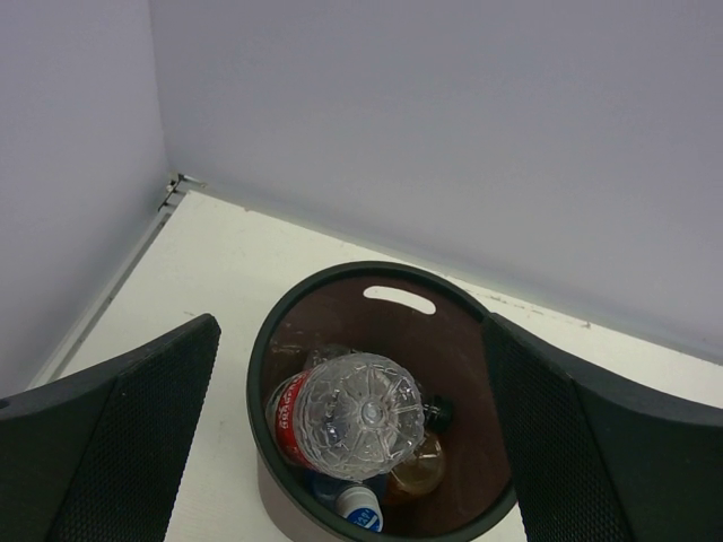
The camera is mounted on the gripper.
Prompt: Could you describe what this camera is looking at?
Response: The camera looks down into a round, dark brown bin holding several plastic bottles, including a large clear one with a red label. The bin stands on a white surface with pale walls behind it. Two dark gripper fingers reach in from the lower left and right.

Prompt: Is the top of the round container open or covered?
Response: It is open, with no lid over the top.

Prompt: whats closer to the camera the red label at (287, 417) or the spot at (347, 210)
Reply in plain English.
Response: That's the red label at (287, 417).

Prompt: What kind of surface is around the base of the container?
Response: It is a plain white, slightly marked flat surface beside pale walls.

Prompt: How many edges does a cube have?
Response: Twelve edges

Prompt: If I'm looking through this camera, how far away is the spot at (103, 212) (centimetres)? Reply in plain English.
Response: Estimated at 53.5 cm.

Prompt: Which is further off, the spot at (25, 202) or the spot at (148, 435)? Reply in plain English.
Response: That's the spot at (25, 202).

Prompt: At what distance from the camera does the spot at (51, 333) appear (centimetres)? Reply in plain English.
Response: It's about 49.2 cm away.

